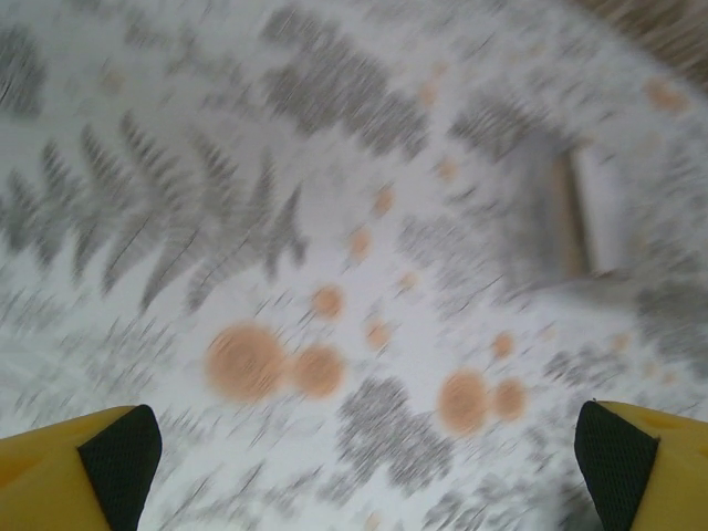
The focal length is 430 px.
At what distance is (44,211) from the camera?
0.195m

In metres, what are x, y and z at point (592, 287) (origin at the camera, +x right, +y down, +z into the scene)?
(0.201, 0.018, 0.367)

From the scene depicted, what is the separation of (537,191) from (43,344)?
1.135 feet

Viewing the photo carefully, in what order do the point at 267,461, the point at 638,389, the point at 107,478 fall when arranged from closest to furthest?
1. the point at 107,478
2. the point at 267,461
3. the point at 638,389

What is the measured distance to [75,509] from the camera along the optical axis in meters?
0.069

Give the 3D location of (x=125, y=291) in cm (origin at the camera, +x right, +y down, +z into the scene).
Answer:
(-11.1, 1.2, 20.5)

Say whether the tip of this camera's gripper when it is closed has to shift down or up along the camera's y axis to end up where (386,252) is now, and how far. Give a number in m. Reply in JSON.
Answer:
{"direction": "up", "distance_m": 0.043}

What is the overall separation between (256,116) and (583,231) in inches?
9.82

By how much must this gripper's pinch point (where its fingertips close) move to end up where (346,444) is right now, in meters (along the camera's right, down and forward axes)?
(-0.008, 0.066, 0.149)

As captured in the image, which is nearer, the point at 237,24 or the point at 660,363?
the point at 237,24

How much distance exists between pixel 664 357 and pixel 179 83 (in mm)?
459

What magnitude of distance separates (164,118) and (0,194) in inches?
3.21

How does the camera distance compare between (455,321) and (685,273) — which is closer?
(455,321)

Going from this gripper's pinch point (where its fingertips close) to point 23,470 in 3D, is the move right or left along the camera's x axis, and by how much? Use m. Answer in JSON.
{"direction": "left", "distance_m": 0.056}

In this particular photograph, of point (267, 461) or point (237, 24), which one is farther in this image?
point (237, 24)

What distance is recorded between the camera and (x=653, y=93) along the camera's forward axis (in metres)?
0.478

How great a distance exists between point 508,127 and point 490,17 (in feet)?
0.334

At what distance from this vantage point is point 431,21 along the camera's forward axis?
333mm

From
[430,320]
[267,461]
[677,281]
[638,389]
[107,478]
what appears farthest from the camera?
[677,281]

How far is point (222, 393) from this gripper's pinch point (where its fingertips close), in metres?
0.145

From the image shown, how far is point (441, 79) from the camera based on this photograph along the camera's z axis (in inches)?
12.89

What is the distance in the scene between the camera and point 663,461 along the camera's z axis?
0.067m

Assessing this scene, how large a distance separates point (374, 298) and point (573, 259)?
0.573 ft

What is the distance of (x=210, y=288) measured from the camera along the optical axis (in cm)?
22.3

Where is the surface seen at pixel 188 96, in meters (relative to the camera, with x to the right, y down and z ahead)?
(-0.093, -0.093, 0.235)

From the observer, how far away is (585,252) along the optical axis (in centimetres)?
32.6

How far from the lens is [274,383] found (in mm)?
230
